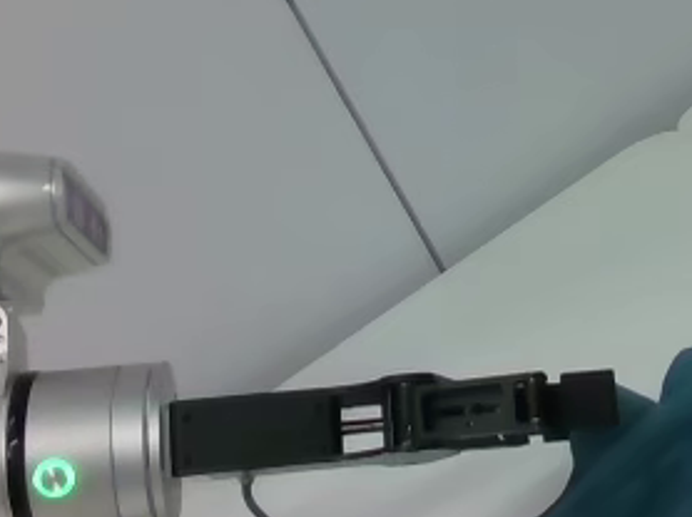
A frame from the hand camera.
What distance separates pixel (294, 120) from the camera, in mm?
849 millimeters
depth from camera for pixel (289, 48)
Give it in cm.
84.0 centimeters
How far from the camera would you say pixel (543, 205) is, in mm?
892 millimeters
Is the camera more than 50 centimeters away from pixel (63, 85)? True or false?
true
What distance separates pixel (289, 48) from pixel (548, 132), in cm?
16.9 centimeters
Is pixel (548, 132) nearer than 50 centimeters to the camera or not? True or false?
false
